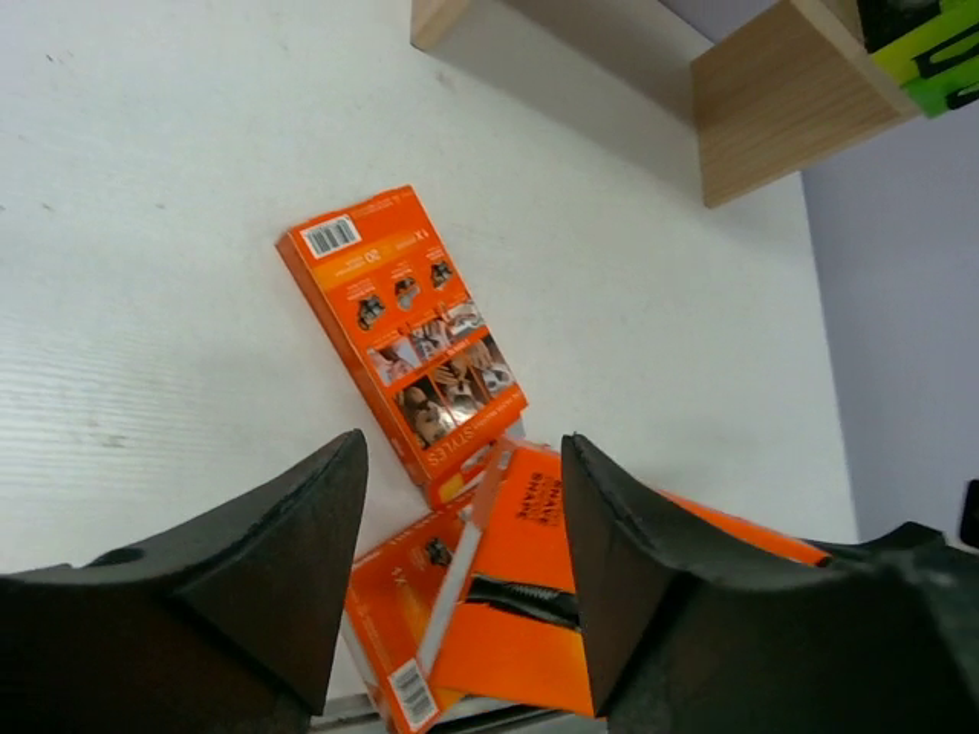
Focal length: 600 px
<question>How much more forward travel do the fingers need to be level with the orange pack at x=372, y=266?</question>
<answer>20.6 cm</answer>
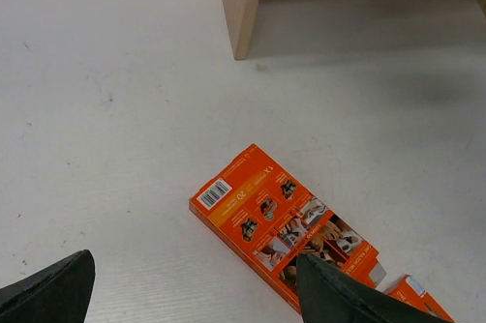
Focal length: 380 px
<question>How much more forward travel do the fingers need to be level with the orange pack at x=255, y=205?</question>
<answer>17.3 cm</answer>
